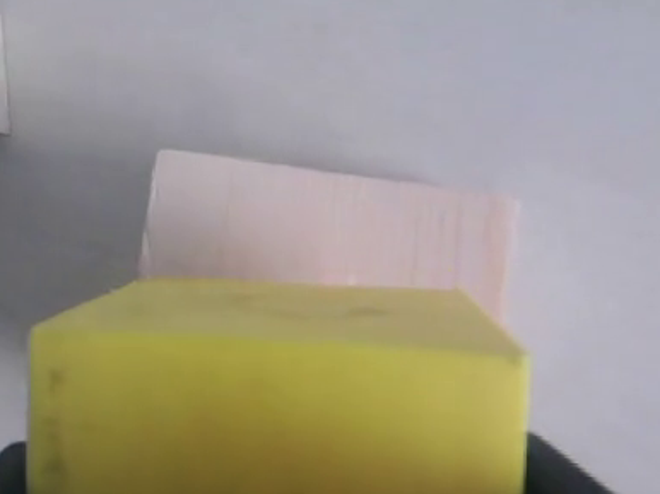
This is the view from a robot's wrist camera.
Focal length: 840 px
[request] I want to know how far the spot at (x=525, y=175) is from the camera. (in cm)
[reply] 25.4 cm
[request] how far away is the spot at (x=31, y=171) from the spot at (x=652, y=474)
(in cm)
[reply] 21.3 cm
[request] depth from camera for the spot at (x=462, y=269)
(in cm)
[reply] 17.9 cm
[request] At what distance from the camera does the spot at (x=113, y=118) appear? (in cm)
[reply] 26.6 cm
